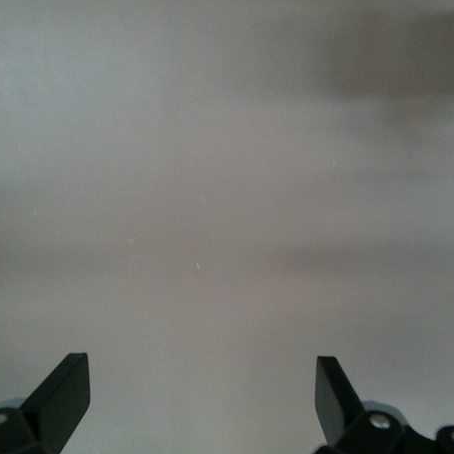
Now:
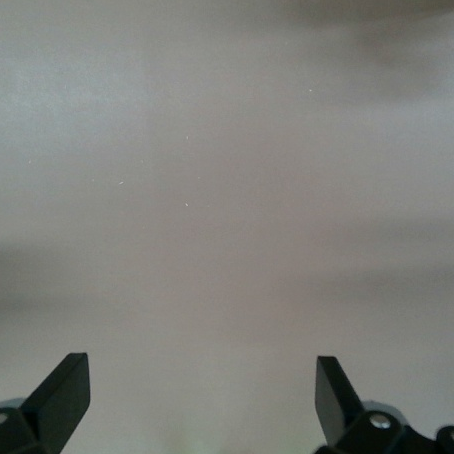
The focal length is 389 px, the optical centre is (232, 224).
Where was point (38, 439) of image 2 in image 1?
on the gripper
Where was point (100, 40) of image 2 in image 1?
[117, 96]
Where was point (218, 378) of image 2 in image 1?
[219, 433]
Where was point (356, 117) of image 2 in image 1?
[378, 192]
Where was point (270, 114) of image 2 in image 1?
[291, 184]
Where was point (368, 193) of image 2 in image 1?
[383, 266]
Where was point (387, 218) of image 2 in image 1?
[399, 290]
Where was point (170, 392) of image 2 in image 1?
[170, 444]
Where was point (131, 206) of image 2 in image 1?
[141, 266]
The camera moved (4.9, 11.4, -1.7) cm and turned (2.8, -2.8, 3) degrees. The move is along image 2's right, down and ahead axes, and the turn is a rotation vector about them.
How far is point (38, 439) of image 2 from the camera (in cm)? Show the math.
Same point in image 1: it moves with the camera, so can't triangulate
Depth by eye ≈ 11.3 cm
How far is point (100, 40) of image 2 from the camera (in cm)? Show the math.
Same point in image 1: (117, 96)
Lens distortion: small
Without the rotation = (117, 96) rotated by (-2.8, 2.8, -3) degrees = (133, 124)
Disparity in y = 124 − 40 = 84 px
Pixels from centre = 124 − 224 = -100 px
Depth = (focal length × move down − pixels from centre × move ahead) / disparity = (389 × 11.4 − (-100) × (-1.7)) / 84 = (4434.6 − 170) / 84 = 4264.6 / 84 = 50.8 cm
